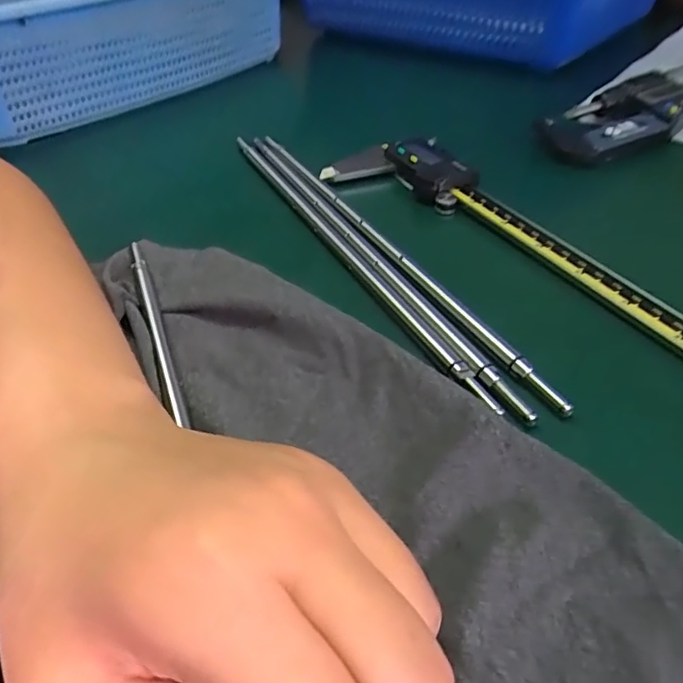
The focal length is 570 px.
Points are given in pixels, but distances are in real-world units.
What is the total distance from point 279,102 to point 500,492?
1.500 ft

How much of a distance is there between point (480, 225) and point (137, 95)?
307mm

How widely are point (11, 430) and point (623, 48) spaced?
0.515 metres

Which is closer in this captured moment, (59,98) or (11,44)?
(11,44)

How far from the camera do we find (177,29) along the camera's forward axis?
41.1 centimetres

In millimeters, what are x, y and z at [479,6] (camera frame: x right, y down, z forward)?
(124, -301, 509)

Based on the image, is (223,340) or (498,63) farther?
(498,63)

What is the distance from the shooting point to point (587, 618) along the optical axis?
147mm

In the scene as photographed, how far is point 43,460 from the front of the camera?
0.451 feet

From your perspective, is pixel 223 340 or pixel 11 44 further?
pixel 11 44

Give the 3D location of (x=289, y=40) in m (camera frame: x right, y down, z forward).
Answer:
(-0.054, -0.316, 0.595)

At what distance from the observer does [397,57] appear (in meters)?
0.525

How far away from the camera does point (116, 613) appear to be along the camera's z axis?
0.100 metres

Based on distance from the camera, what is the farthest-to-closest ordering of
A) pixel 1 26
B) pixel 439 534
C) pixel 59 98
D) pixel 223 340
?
pixel 59 98 > pixel 1 26 > pixel 223 340 > pixel 439 534

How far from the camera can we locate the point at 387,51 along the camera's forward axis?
525 mm

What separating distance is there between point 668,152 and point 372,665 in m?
0.373

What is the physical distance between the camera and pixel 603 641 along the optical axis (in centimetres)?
14.3

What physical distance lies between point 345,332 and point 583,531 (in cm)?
10.6

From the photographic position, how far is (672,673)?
136 millimetres

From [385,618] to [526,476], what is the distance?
0.085m

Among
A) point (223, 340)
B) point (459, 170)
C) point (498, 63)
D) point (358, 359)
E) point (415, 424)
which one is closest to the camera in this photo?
point (415, 424)

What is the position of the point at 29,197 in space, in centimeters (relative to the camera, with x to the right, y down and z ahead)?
(-13.2, -6.1, 23.9)

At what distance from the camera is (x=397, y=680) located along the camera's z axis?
101mm
